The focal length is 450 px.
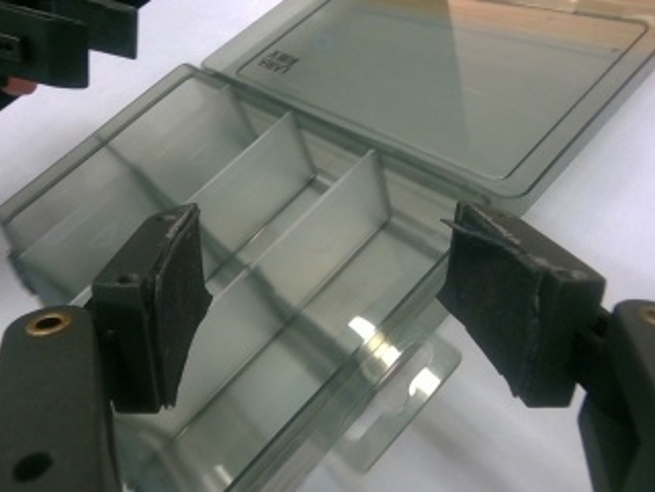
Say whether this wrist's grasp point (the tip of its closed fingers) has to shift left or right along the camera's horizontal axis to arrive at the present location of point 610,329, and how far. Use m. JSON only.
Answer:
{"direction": "right", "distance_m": 0.042}

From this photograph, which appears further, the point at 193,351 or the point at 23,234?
the point at 23,234

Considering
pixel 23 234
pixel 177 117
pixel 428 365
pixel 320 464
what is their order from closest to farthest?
pixel 428 365 < pixel 320 464 < pixel 23 234 < pixel 177 117

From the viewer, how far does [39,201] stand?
0.732 ft

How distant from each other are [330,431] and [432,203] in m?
0.111

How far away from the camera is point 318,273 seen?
0.178 meters

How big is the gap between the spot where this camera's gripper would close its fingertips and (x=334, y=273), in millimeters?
75

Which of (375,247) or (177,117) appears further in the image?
(177,117)

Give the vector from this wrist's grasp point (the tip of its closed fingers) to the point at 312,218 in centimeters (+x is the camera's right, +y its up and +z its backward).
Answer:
(-0.6, 1.6, -4.6)

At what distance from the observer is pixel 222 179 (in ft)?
0.597

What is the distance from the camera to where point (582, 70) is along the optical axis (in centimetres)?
21.7

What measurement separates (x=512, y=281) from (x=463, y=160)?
0.449ft

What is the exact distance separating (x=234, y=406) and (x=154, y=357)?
0.104 meters

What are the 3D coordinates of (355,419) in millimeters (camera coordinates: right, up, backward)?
(7, -46, -120)

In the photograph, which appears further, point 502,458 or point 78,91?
point 78,91

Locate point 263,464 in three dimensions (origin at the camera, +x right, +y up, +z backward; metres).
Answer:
(-0.017, -0.056, -0.114)

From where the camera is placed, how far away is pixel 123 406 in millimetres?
74

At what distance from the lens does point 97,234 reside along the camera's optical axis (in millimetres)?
206

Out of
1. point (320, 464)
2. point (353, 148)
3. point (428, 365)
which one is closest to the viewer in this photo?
point (428, 365)

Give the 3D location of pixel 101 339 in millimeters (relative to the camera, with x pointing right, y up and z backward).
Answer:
(-37, -15, -70)

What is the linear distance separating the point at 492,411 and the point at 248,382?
0.087 metres

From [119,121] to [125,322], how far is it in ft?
0.662

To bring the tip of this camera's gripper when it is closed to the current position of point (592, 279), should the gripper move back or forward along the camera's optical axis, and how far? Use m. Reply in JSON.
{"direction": "back", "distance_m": 0.041}

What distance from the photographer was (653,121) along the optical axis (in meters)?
0.191

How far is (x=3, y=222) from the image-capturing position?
20.9 centimetres

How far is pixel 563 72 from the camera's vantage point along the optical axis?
0.220 m
